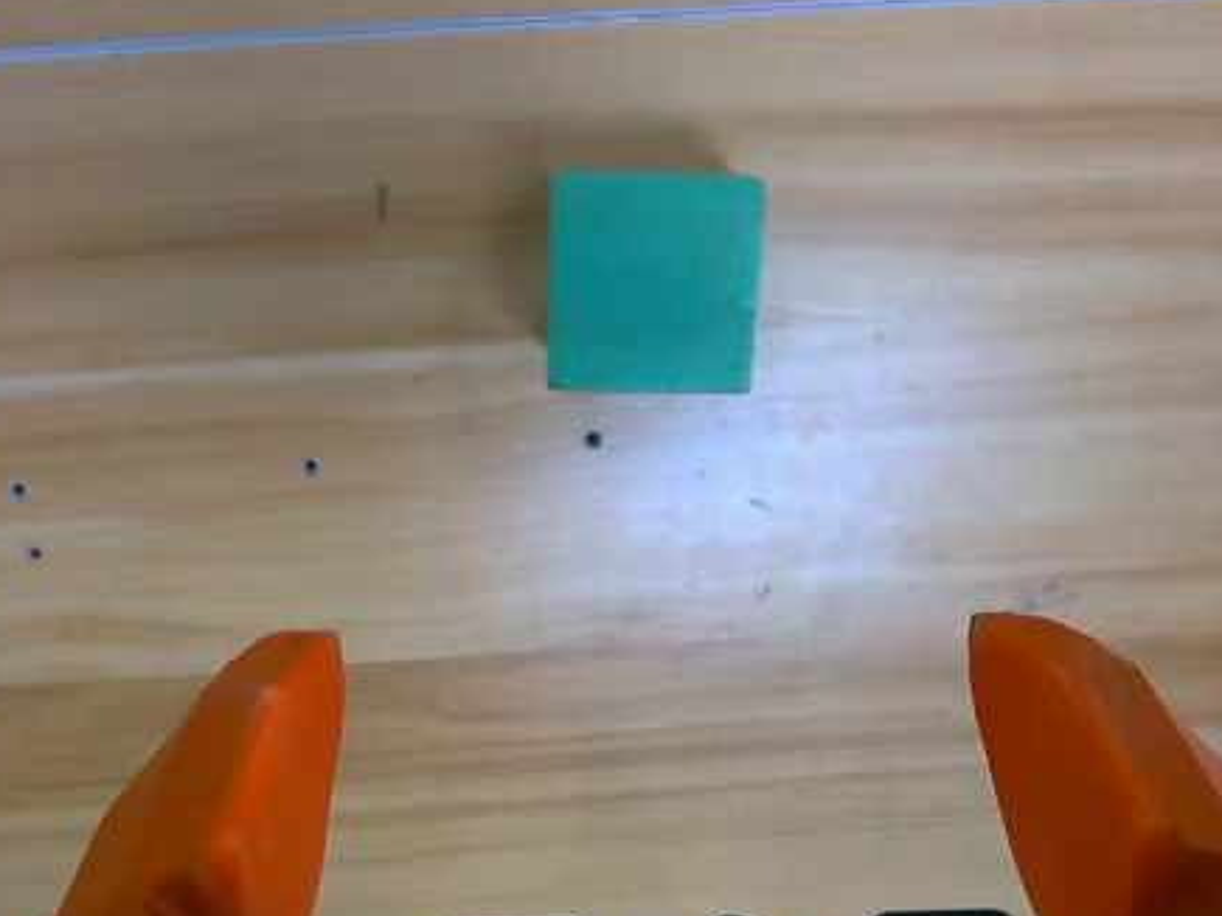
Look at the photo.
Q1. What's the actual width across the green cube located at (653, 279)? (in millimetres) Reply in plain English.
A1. It measures about 39 millimeters.

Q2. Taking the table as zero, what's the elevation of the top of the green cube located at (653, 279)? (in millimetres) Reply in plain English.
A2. Its top is 43 millimeters up.

